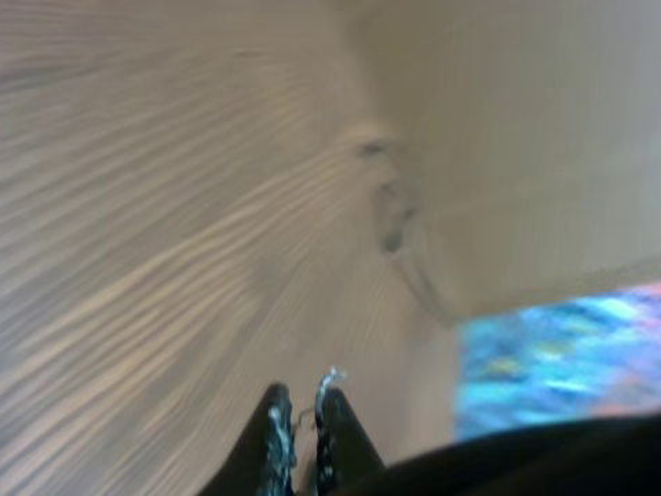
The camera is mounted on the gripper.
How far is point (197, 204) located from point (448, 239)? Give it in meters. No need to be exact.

0.62 meters

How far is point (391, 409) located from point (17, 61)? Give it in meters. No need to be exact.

0.43 meters

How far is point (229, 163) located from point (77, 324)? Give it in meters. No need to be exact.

0.18 meters

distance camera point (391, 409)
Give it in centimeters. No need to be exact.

47 centimeters

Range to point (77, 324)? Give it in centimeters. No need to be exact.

21 centimeters

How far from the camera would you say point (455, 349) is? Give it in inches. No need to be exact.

29 inches

